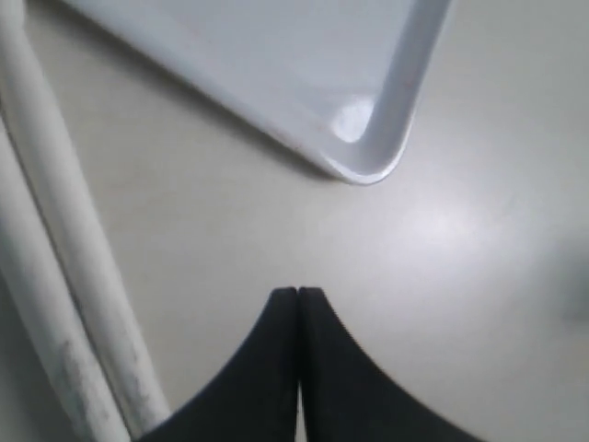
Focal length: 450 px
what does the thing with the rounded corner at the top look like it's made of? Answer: it looks like smooth, glossy plastic.
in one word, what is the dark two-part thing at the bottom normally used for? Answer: gripping
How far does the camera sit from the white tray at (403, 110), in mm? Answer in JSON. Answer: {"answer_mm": 211}
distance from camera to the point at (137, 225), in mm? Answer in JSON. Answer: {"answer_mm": 141}
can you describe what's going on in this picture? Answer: a dark pointed gripper reaches in from the bottom over a pale, slightly shiny surface. part of a white tray with a rounded corner is at the top, and two long whitish tube-like things run down the left side. there's also a blurry dark patch at the right edge.
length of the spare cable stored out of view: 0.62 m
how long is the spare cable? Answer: the spare cable is 0.62 m long.
